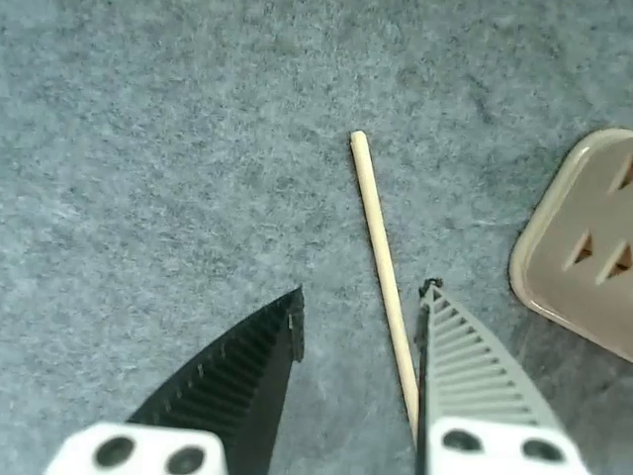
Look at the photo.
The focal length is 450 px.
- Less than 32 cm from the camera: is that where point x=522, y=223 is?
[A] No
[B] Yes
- B
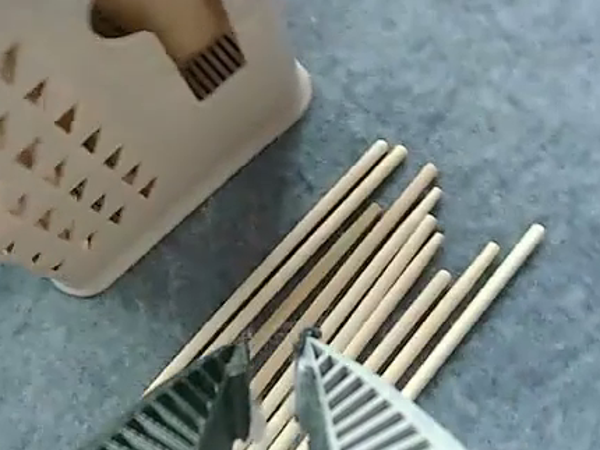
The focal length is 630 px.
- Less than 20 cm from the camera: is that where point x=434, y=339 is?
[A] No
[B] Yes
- A
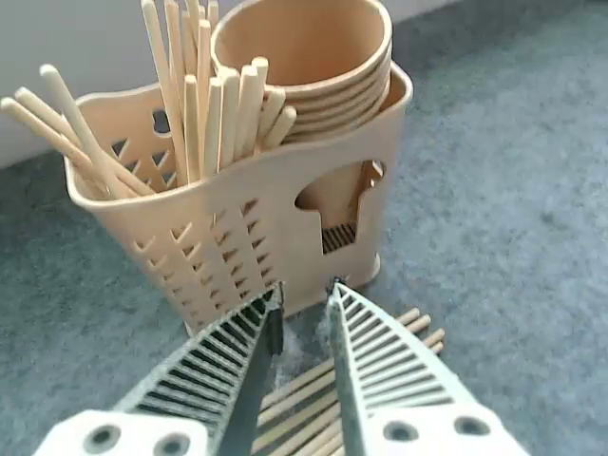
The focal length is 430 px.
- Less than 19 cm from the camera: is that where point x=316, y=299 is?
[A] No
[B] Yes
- A
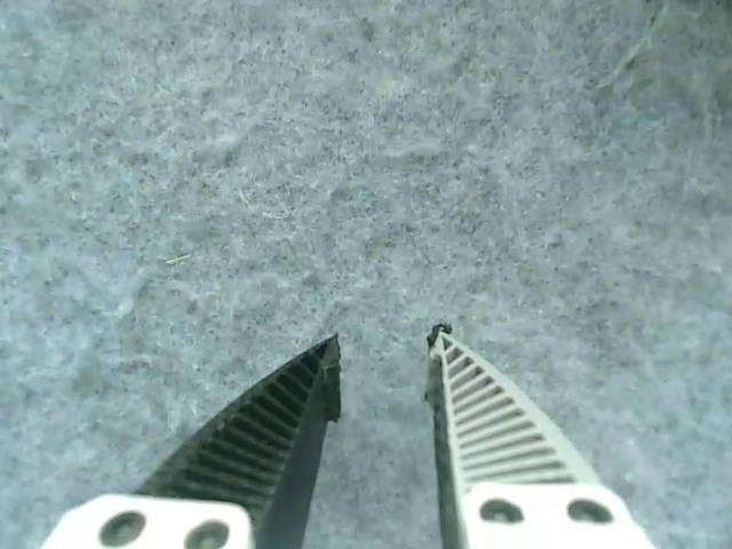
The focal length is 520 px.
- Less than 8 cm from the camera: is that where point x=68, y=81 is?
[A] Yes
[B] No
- B
